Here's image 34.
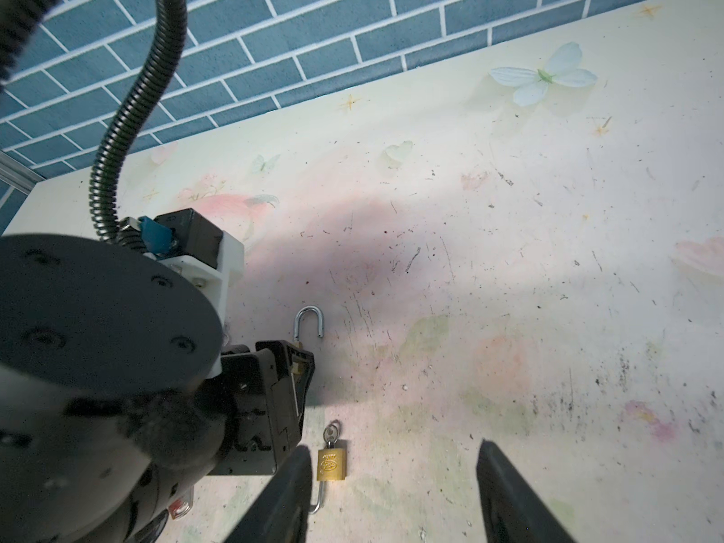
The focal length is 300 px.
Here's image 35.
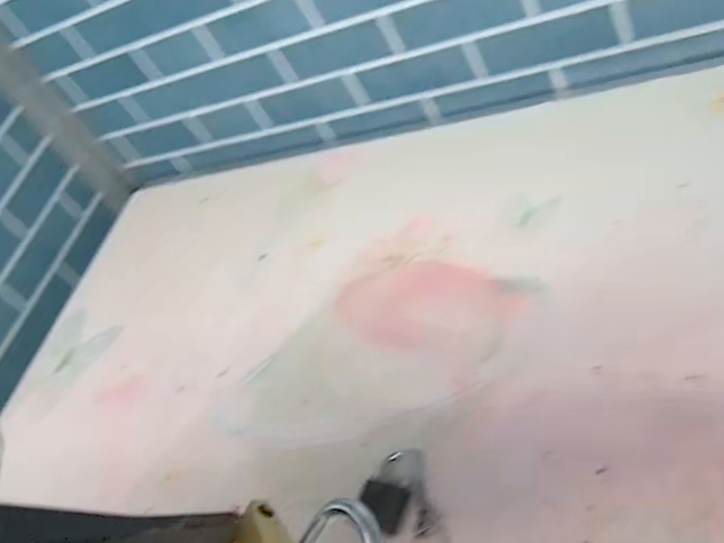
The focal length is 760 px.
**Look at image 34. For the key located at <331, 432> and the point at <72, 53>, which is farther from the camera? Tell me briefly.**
The point at <72, 53> is further away.

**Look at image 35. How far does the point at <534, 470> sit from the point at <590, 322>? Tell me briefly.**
About 9.9 cm.

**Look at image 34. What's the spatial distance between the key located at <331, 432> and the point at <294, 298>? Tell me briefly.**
Just about 12.9 cm.

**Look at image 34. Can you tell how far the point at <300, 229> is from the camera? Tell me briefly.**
I'd say 36.3 cm.

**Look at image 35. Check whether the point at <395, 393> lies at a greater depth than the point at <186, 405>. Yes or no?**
No.

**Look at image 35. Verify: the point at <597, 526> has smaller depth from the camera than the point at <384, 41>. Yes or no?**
Yes.

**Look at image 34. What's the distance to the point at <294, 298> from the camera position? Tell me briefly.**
Somewhere near 31.9 cm.

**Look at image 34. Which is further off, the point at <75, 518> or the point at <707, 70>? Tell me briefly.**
The point at <707, 70>.

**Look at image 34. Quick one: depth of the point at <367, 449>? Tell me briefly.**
22.9 cm or so.

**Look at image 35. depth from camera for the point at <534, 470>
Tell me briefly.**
The depth is 41.5 cm.

